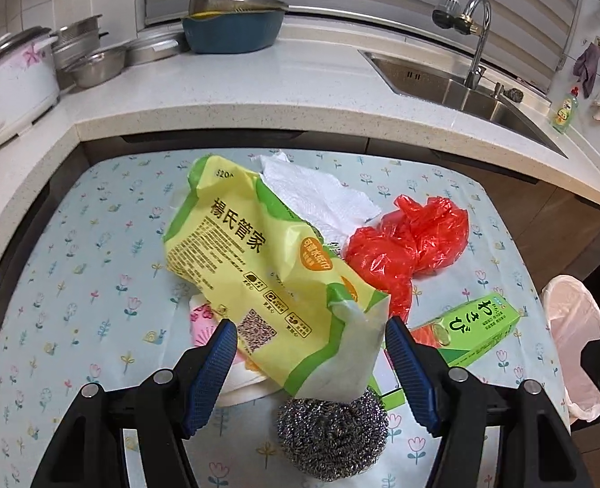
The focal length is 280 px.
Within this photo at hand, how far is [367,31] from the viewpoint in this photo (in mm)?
670

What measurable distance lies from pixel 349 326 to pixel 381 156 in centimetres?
36.7

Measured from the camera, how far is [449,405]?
61 mm

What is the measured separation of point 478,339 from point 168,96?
0.507m

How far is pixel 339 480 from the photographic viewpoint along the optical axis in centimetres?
14.2

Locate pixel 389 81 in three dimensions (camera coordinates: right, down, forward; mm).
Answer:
(179, -332, 470)

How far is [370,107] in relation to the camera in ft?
1.174

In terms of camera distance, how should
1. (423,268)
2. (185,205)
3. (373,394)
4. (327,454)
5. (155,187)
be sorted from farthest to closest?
(155,187) → (423,268) → (185,205) → (373,394) → (327,454)

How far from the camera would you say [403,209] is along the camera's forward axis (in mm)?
252

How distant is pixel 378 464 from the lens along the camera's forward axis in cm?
14.9

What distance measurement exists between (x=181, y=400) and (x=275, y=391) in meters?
0.136

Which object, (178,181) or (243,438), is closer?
(243,438)

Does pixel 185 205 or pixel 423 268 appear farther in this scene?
pixel 423 268

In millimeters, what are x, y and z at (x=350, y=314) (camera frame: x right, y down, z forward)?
(20, 27, 104)

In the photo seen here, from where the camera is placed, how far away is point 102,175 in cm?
34.4

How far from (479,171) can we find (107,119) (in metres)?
0.651

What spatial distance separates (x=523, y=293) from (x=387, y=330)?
277 millimetres

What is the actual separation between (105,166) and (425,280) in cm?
48.9

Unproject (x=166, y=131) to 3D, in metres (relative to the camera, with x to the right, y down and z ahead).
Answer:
(-0.205, -0.172, 0.362)

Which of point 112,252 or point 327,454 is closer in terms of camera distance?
point 327,454

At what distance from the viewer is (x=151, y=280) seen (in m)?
0.238

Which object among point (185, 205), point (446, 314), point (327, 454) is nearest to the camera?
point (327, 454)

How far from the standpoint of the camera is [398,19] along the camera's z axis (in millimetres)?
645
